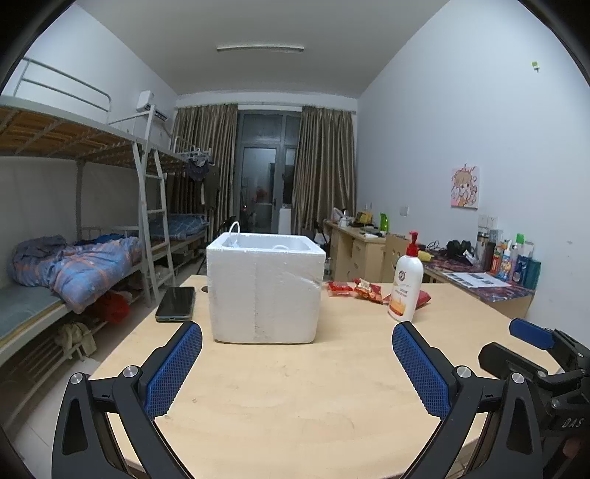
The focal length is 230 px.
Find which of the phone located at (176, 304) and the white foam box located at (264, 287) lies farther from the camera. Farther: the phone
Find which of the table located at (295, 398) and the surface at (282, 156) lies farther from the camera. Farther: the surface at (282, 156)
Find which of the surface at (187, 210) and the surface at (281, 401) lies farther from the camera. Farther: the surface at (187, 210)
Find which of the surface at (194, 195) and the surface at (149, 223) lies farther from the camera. Farther: the surface at (194, 195)
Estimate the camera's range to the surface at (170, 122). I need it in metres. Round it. I'd say 3.2 m.
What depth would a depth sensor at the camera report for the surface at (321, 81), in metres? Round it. About 2.9 m from the camera.
